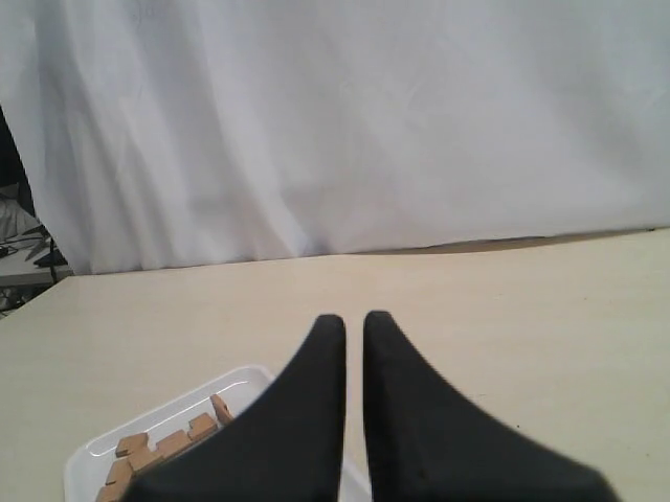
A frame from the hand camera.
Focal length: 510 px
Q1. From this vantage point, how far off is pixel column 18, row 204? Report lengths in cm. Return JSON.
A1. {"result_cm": 147.4}

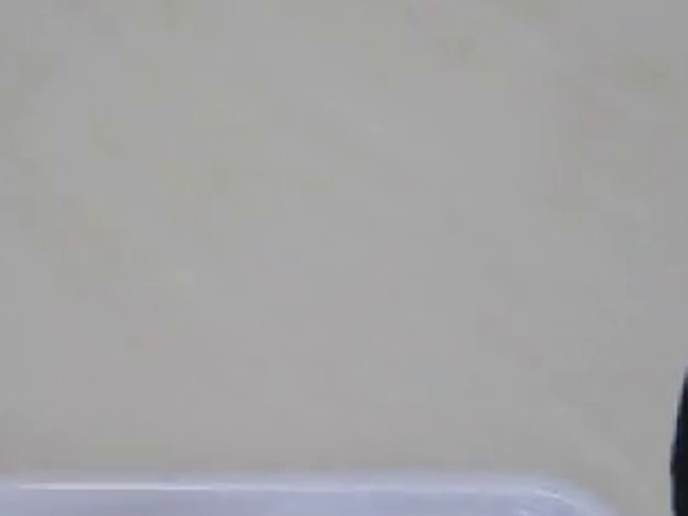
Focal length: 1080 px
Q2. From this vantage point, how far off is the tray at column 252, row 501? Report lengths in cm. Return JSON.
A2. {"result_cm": 28.1}

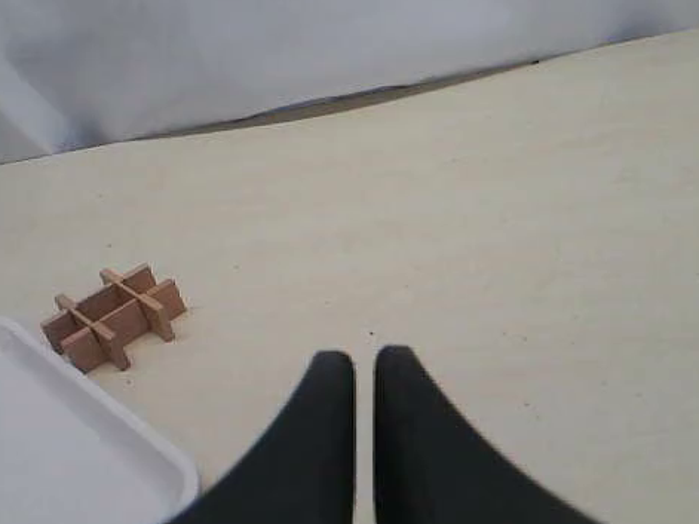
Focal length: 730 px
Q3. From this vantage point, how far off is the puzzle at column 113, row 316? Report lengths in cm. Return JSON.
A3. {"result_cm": 45.3}

